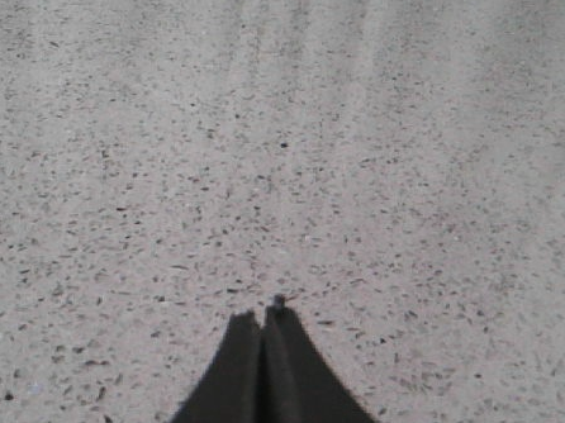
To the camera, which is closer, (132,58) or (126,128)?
(126,128)

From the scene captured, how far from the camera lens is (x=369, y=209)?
220mm

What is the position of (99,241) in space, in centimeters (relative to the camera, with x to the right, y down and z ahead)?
(-5.7, 0.9, 19.1)

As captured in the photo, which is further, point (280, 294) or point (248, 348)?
point (280, 294)

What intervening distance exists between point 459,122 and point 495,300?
0.108 meters

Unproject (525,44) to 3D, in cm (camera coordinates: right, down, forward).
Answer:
(13.8, -9.5, 35.6)

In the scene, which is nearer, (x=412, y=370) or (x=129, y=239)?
(x=412, y=370)

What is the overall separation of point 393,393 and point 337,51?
0.204 meters

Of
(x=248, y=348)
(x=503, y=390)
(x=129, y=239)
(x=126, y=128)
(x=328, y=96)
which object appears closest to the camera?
(x=248, y=348)

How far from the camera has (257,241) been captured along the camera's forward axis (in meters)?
0.200

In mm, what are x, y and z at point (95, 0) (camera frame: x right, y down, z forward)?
(-102, -115, 333)

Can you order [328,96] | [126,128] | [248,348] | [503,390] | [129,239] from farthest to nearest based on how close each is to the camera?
[328,96] → [126,128] → [129,239] → [503,390] → [248,348]

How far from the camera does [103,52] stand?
0.288 metres

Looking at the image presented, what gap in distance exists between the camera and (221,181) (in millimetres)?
222

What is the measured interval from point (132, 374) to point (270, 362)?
7.5 cm

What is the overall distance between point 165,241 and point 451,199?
0.350 ft

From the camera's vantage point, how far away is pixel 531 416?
16.2cm

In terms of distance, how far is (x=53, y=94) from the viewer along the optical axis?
254 millimetres

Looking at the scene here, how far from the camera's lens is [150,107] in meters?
0.255

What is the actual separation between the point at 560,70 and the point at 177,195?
0.231 meters

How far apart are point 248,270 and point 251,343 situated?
0.090m

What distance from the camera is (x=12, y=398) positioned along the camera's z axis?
0.147m

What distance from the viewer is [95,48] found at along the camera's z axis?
0.950ft
